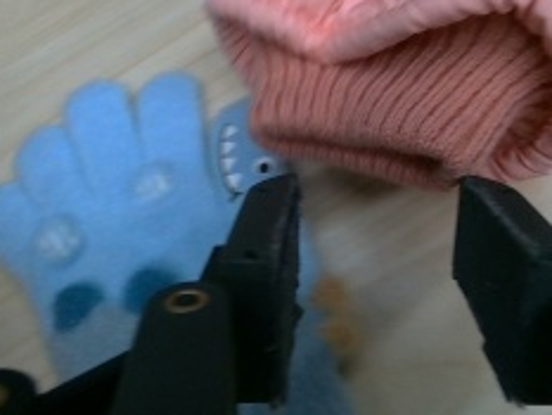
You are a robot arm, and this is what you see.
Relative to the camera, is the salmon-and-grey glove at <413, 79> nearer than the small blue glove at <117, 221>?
Yes

